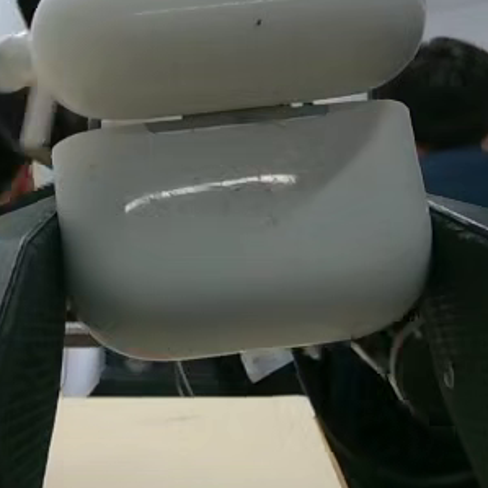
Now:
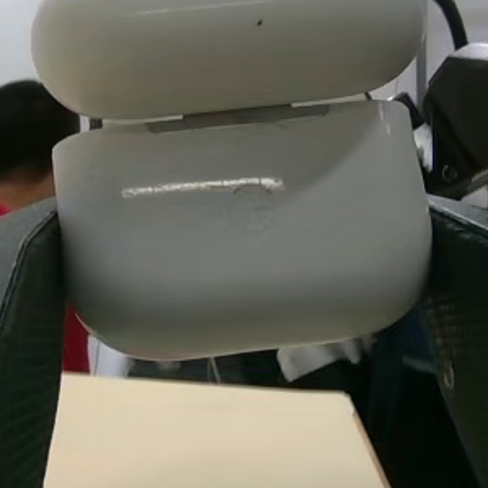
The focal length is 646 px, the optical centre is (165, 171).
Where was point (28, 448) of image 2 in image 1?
on the gripper
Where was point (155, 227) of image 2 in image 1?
moved
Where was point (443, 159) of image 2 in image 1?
hidden
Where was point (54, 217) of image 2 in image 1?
on the gripper
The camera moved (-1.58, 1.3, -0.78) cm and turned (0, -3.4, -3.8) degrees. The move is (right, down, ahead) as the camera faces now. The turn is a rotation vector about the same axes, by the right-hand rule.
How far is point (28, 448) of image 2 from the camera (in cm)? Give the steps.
In image 1: it moves with the camera, so can't triangulate
Depth ~ 7.1 cm
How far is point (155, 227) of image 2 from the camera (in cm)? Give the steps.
In image 1: it moved, so can't triangulate
Depth ~ 8.7 cm
